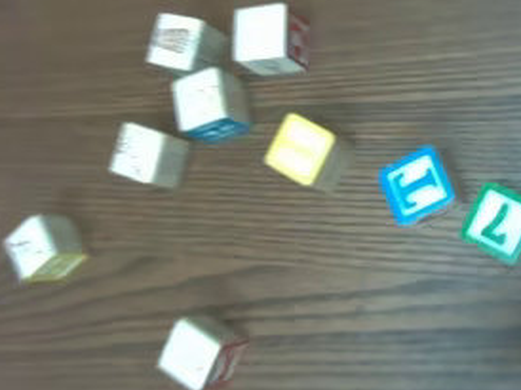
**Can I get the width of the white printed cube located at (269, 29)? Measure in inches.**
1.6

